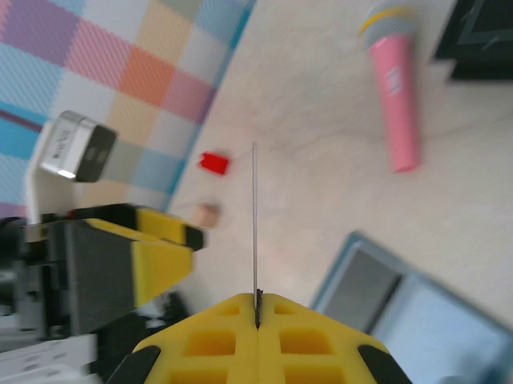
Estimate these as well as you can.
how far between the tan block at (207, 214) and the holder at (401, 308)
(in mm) About 321 mm.
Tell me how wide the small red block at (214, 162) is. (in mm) About 35 mm.
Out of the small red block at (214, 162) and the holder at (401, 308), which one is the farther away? The small red block.
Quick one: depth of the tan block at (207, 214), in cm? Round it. About 51 cm.
